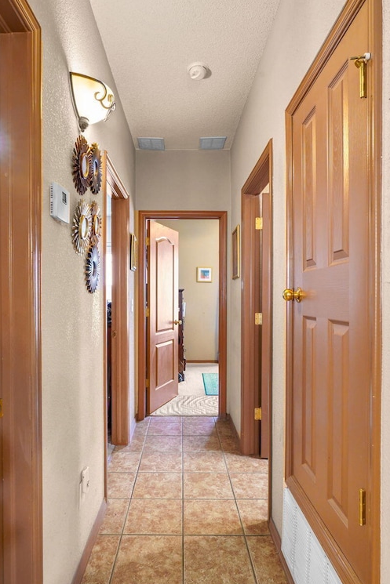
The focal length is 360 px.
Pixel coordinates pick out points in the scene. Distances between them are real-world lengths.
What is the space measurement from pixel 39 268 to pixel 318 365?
998 millimetres

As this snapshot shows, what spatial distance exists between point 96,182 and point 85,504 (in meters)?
1.55

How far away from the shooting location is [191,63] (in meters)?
2.26

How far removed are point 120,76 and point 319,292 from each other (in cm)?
200

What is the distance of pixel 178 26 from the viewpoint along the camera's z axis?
6.42 feet

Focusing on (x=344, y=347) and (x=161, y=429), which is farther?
(x=161, y=429)

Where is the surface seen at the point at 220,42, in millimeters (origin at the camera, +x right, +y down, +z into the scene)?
(141, -1395, 2094)

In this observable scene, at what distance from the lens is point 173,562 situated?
159cm

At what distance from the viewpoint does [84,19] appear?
167 cm

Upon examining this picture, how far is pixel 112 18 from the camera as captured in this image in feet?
6.18

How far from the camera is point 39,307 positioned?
42.9 inches

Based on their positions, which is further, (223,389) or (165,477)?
(223,389)

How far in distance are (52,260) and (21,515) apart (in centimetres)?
81

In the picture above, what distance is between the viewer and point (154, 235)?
147 inches

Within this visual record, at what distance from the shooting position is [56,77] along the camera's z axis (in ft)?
4.25

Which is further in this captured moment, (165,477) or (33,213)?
(165,477)

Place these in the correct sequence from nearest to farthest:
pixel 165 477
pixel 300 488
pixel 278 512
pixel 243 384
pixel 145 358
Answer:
pixel 300 488
pixel 278 512
pixel 165 477
pixel 243 384
pixel 145 358

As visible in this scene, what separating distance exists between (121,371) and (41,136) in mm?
2092

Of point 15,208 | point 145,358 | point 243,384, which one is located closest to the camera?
point 15,208

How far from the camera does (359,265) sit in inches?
38.9

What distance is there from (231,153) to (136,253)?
1.33 metres

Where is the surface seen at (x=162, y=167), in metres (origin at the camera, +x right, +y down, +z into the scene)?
(-0.33, -1.21, 3.54)

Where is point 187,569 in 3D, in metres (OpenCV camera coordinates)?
(-0.03, 1.26, 1.55)
